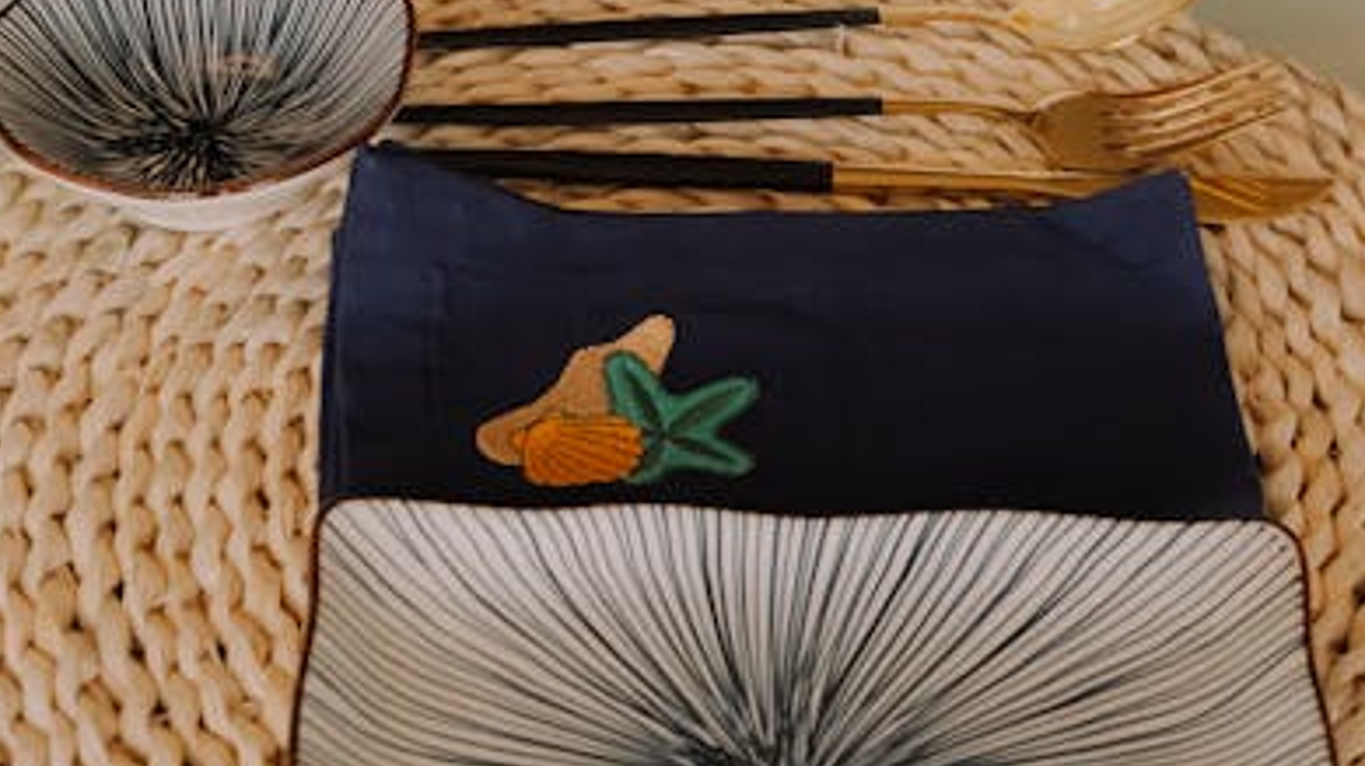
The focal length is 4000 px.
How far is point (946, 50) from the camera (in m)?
1.022
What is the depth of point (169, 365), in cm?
94.2
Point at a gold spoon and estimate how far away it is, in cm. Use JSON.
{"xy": [1048, 15], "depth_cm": 101.7}
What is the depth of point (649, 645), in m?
0.865
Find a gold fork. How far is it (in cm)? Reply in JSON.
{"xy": [1048, 124], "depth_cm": 99.3}
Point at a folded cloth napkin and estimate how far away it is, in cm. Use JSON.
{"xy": [778, 355], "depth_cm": 93.1}
